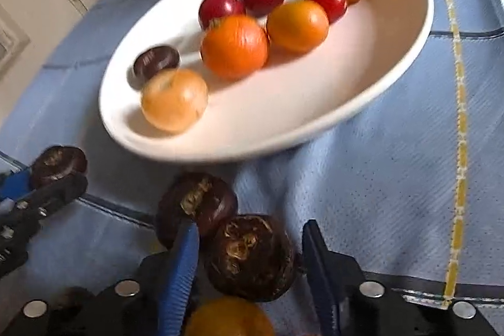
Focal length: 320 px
Carrying the orange at (x=236, y=44) to the blue checked cloth at (x=500, y=179) means a horizontal move to the right in the frame.
In image terms, the vertical direction the orange at (x=236, y=44) must move to reach the blue checked cloth at (x=500, y=179) is down.
Against the blue checked cloth at (x=500, y=179), in depth from the camera, the orange at (x=236, y=44) is farther.
